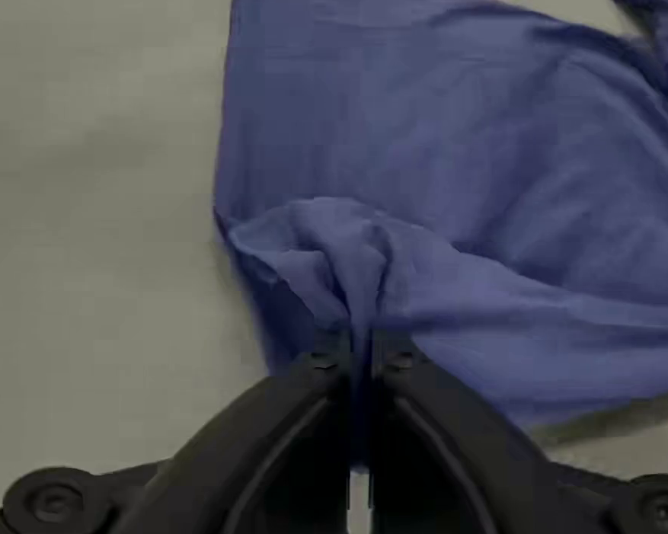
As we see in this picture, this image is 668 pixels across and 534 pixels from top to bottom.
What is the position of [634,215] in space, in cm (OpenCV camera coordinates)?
(22.4, -2.6, 27.2)

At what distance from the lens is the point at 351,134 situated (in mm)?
238

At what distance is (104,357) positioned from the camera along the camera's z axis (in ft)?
0.650

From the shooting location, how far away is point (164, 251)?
8.50 inches

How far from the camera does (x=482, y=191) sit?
260mm

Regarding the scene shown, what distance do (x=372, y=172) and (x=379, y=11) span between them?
137 mm

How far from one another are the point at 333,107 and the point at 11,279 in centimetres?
20.8

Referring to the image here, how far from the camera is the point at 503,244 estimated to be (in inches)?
10.15

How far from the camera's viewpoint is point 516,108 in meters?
0.220

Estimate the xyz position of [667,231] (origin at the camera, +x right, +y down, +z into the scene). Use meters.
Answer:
(0.257, -0.010, 0.272)

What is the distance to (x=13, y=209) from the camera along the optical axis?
0.663 feet

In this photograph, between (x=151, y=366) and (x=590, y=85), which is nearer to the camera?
(x=151, y=366)

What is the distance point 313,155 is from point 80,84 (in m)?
0.156

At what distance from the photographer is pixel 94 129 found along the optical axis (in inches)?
8.72

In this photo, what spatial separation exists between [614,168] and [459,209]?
0.142 m

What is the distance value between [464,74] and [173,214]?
0.624 feet

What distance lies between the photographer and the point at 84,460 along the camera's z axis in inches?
7.18

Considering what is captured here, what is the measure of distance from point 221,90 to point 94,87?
0.083 m

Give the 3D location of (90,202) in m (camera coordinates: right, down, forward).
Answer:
(-0.133, -0.028, 0.213)
